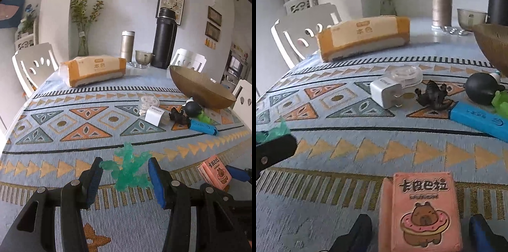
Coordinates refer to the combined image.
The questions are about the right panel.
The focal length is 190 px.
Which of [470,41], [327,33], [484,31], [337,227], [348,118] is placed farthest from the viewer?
[470,41]

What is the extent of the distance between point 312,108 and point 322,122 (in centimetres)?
4.5

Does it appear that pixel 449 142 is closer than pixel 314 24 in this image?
Yes

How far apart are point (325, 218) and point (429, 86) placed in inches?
6.64

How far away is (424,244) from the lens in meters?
0.082

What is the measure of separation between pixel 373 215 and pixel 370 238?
0.019m

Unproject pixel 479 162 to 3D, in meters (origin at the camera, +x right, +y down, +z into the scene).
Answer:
(0.080, 0.028, 0.138)

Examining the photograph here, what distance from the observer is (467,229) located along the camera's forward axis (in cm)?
9.8

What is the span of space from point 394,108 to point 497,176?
12.9 centimetres

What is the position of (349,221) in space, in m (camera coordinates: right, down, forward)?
(-0.026, 0.065, 0.120)

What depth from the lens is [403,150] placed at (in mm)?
163

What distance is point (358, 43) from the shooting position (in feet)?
1.219

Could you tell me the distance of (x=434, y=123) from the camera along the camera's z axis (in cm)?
18.3

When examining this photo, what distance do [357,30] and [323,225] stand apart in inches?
14.37

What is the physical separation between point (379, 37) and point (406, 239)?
1.252 ft

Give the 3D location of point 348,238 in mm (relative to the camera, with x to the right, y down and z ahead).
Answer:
(-19, 55, 82)

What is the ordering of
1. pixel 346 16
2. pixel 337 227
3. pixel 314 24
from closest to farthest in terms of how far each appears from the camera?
pixel 337 227 < pixel 314 24 < pixel 346 16

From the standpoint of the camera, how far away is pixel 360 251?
83 mm

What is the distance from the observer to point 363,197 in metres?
0.133

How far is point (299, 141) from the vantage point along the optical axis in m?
0.201

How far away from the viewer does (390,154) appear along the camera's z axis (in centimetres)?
16.1

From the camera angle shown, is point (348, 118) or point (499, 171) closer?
point (499, 171)

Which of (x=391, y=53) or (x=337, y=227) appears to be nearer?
(x=337, y=227)
